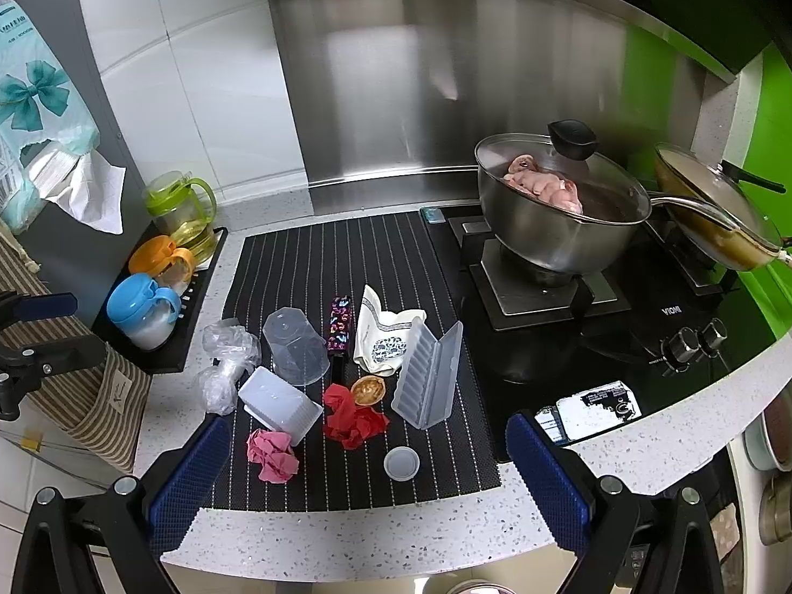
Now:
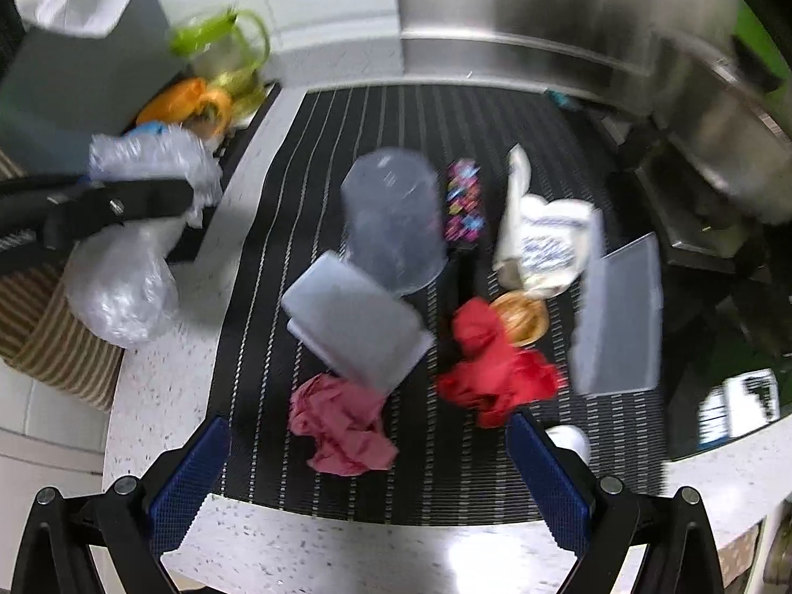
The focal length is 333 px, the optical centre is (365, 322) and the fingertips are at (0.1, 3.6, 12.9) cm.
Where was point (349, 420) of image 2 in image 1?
[274, 447]
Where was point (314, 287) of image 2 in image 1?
[254, 387]
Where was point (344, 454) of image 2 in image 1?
[275, 468]
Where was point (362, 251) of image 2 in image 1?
[278, 364]
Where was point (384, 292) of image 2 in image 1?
[292, 386]
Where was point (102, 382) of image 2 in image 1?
[127, 451]
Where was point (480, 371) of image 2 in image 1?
[336, 419]
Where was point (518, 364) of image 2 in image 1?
[360, 414]
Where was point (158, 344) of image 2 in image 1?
[165, 424]
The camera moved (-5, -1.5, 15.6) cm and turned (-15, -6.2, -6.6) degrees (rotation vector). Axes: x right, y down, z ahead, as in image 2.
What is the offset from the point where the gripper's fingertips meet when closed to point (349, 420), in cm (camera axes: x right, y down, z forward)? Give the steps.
In image 1: (274, 447)
Lens distortion: too large to triangulate
Depth by eye ≈ 14.4 cm
Right of the camera ≈ -0.7 cm
Down from the camera ≈ 4.4 cm
From the fingertips = (right, down, depth) - fingertips = (-0.7, 4.4, 14.4) - (0.1, 3.6, 12.9) = (-0.8, 0.8, 1.5) cm
Between the fingers? maybe
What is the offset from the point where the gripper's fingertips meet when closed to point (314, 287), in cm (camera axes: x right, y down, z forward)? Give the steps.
In image 1: (254, 387)
Lens distortion: too large to triangulate
Depth by eye ≈ 17.7 cm
Right of the camera = (x - centre x) · depth / focal length = (314 - 365) · 17.7 / 333 = -2.7 cm
Down from the camera = (y - centre y) · depth / focal length = (287 - 322) · 17.7 / 333 = -1.9 cm
From the fingertips = (right, down, depth) - fingertips = (-2.7, -1.9, 17.7) - (0.1, 3.6, 12.9) = (-2.8, -5.5, 4.8) cm
Between the fingers? no
